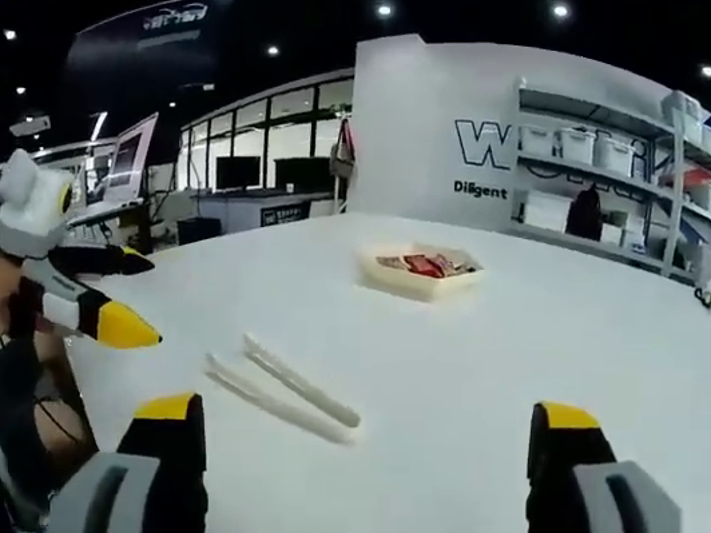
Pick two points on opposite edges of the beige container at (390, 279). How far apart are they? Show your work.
Physical span ≈ 19.4 cm
Opposite edges: (360, 262), (477, 281)
Span in pixels = √((477 − 360)² + (281 − 262)²) = 119 px
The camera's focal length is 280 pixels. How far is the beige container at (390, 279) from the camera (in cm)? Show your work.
Distance from the camera = focal length × physical span ÷ span in pixels = 280 × 19.4 ÷ 119 = 45.6 cm
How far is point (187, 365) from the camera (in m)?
0.220
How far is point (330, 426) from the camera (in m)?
0.182
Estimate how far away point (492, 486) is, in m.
0.130
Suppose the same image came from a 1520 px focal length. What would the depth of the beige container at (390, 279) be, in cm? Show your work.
Distance from the camera = focal length × physical span ÷ span in pixels = 1520 × 19.4 ÷ 119 = 247.8 cm
